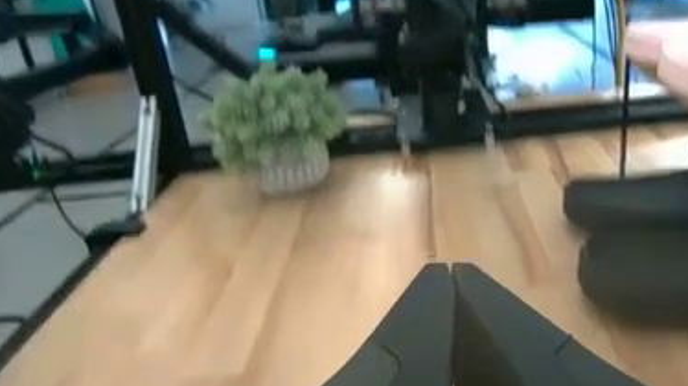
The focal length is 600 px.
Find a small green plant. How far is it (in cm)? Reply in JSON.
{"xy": [276, 114], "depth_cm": 62.1}
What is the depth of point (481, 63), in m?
0.75
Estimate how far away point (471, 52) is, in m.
0.74
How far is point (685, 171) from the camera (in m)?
0.54
